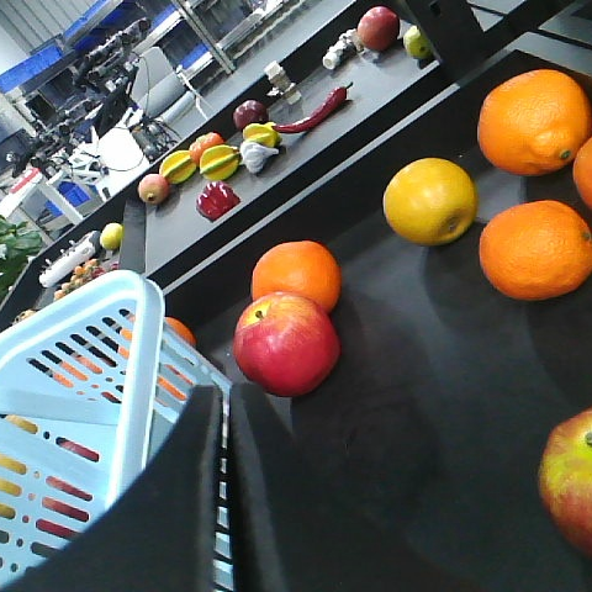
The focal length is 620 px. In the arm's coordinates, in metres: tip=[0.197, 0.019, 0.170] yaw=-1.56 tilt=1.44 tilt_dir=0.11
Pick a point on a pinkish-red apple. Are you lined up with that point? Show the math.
Pinkish-red apple: pixel (577, 471)
Spot straight below the gripper: below the picture
Offset right in the picture: about 0.052 m
Offset up in the picture: about 0.101 m
Picture right, in the arm's axes = (cos(yaw), sin(yaw)) = (cos(-1.56), sin(-1.56)) = (0.011, -1.000)
Picture up, in the arm's axes = (-sin(yaw), cos(yaw)) = (1.000, 0.011)
Move = offset right * picture right + offset up * picture up = 0.052 * (0.011, -1.000) + 0.101 * (1.000, 0.011) = (0.102, -0.051) m
Goal = tip + move = (0.197, 0.019) + (0.102, -0.051) = (0.299, -0.032) m
Length of the move = sqrt(0.102^2 + (-0.051)^2) = 0.114 m
Lined up (within 0.02 m)? 0.114 >= 0.02, so no
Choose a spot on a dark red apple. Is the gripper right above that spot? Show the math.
Dark red apple: pixel (287, 345)
Spot straight below the gripper: below the picture
Offset right in the picture: about -0.088 m
Offset up in the picture: about 0.332 m
Picture right, in the arm's axes = (cos(yaw), sin(yaw)) = (cos(-1.56), sin(-1.56)) = (0.011, -1.000)
Picture up, in the arm's axes = (-sin(yaw), cos(yaw)) = (1.000, 0.011)
Move = offset right * picture right + offset up * picture up = -0.088 * (0.011, -1.000) + 0.332 * (1.000, 0.011) = (0.331, 0.092) m
Goal = tip + move = (0.197, 0.019) + (0.331, 0.092) = (0.528, 0.111) m
Length of the move = sqrt(0.331^2 + 0.092^2) = 0.344 m
Lined up (within 0.02 m)? 0.344 >= 0.02, so no
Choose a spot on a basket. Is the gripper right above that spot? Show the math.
Basket: pixel (88, 363)
Spot straight below the gripper: below the picture
Offset right in the picture: about -0.205 m
Offset up in the picture: about 0.287 m
Picture right, in the arm's axes = (cos(yaw), sin(yaw)) = (cos(-1.56), sin(-1.56)) = (0.011, -1.000)
Picture up, in the arm's axes = (-sin(yaw), cos(yaw)) = (1.000, 0.011)
Move = offset right * picture right + offset up * picture up = -0.205 * (0.011, -1.000) + 0.287 * (1.000, 0.011) = (0.285, 0.208) m
Goal = tip + move = (0.197, 0.019) + (0.285, 0.208) = (0.482, 0.227) m
Length of the move = sqrt(0.285^2 + 0.208^2) = 0.353 m
Lined up (within 0.02 m)? 0.353 >= 0.02, so no
